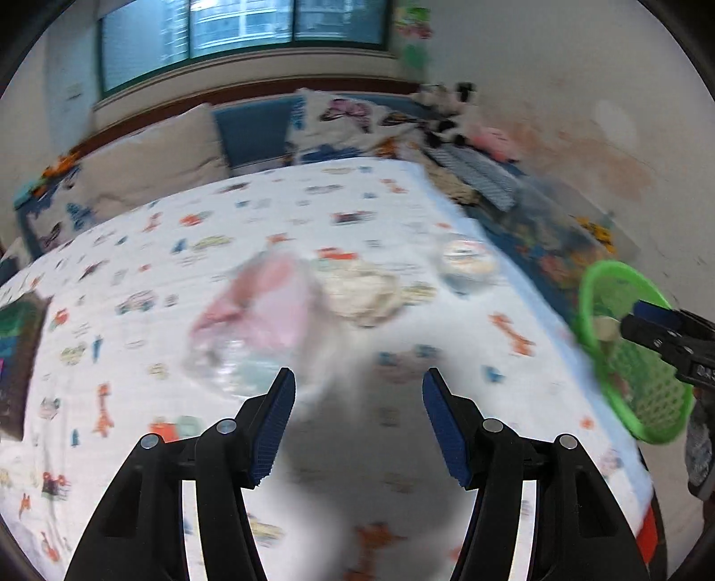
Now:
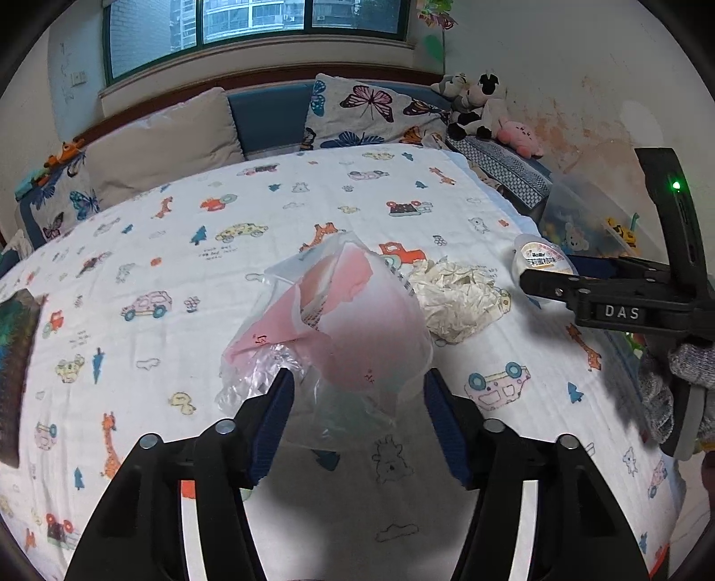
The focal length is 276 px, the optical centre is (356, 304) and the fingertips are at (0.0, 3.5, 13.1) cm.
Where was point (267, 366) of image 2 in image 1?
[214, 336]
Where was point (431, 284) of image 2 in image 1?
[342, 278]
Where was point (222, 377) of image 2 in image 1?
[188, 349]
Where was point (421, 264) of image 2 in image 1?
[346, 264]
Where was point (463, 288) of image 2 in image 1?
[365, 279]
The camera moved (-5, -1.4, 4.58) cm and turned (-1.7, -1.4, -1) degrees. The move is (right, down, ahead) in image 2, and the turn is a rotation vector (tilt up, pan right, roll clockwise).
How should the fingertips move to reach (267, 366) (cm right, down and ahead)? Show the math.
In image 1: (214, 336)
Lens distortion: too large to triangulate
Depth by eye: about 12.4 cm
Right of the camera: about -4.2 cm
Down from the camera: about 2.9 cm
Offset = (right, down, depth) - fingertips = (-4.2, 2.9, 12.4) - (0.0, 3.5, 13.1) = (-4.2, -0.6, -0.7) cm
Between the fingers? maybe
